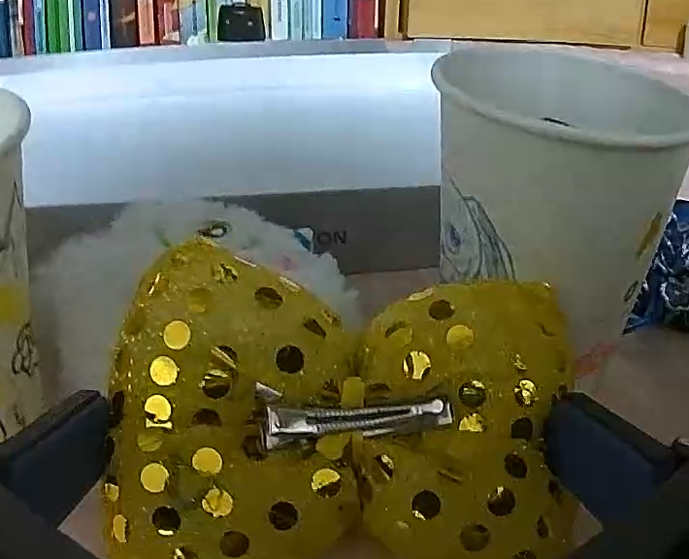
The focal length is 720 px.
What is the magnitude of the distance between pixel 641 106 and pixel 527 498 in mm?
120

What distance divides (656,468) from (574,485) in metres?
0.032

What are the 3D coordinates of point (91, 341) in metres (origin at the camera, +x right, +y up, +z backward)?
(-0.066, -0.017, -0.183)

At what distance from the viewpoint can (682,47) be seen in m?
0.639

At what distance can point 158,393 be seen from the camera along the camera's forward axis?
5.50 inches

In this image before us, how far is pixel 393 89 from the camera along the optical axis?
450 mm

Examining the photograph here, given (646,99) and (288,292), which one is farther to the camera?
(646,99)

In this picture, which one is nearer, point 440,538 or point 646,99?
point 440,538

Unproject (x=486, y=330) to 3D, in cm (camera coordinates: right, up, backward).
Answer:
(3.0, -1.1, -15.1)

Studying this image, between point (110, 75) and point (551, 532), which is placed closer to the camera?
point (551, 532)

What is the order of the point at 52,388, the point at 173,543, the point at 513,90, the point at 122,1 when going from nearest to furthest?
1. the point at 173,543
2. the point at 52,388
3. the point at 513,90
4. the point at 122,1

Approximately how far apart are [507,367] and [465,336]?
1.1 cm

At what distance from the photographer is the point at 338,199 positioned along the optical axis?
9.50 inches

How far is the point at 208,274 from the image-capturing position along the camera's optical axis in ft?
0.496

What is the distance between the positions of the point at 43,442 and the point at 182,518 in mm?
34

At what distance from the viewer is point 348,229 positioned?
0.247 metres

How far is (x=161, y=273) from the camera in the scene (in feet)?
0.504

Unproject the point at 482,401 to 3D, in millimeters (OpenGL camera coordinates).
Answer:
(28, -25, -145)

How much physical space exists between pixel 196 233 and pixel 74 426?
0.296ft

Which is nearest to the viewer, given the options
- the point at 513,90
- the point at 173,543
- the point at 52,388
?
the point at 173,543

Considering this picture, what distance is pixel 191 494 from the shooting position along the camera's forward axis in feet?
0.441

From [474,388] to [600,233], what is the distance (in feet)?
0.169

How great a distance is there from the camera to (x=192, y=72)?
42.3 centimetres
